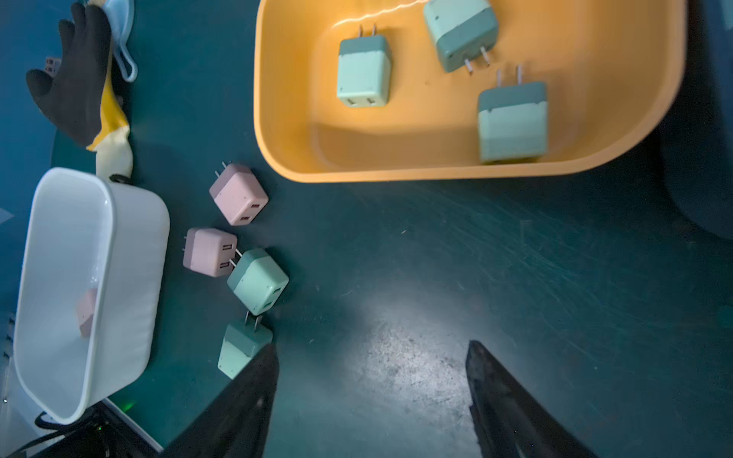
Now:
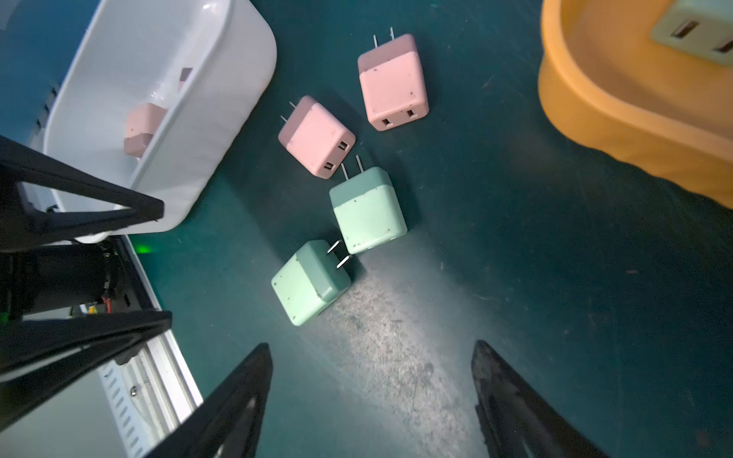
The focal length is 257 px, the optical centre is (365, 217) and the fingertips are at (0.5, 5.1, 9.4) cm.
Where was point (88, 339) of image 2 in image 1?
out of view
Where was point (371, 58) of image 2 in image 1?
[216, 187]
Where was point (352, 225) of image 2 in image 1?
[248, 296]
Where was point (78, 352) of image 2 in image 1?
out of view
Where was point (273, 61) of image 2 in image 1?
[166, 213]
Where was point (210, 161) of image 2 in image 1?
[149, 306]
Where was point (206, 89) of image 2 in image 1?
[119, 261]
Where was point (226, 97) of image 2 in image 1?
[138, 257]
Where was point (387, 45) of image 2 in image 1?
[222, 174]
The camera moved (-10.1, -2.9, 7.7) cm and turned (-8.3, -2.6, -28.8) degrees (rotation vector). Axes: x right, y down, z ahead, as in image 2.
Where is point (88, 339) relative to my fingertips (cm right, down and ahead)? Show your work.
Match in image 1: out of view, so can't triangulate
Depth: about 10.7 cm
Right of the camera: about -11.6 cm
Down from the camera: about 4.7 cm
Offset = (right, down, depth) - fingertips = (-11.6, 4.7, 10.7) - (0.5, 5.1, 9.4) = (-12.1, -0.4, 1.3) cm
Would closing now pinch that exact spot? no
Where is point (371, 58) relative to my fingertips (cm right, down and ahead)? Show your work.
Match in image 1: (216, 187)
Lens distortion: small
With the camera's turn undone = (216, 187) rotated by (8.3, 2.6, 28.8) degrees = (267, 83)
Parallax in x = 267 - 371 = -104 px
Pixels from centre = 267 - 365 = -98 px
Depth = (focal length * move right - pixels from centre * move ahead) / parallax = (257 * (-10.1) - (-98) * 7.7) / (-104) = (-2595.7 - (-754.6)) / (-104) = -1841.1 / (-104) = 17.7 cm
Right of the camera: about 0.4 cm
Down from the camera: about -10.2 cm
Offset = (right, down, depth) - fingertips = (0.4, -10.2, 17.7) - (0.5, 5.1, 9.4) = (-0.1, -15.3, 8.3) cm
Would closing now pinch that exact spot? no
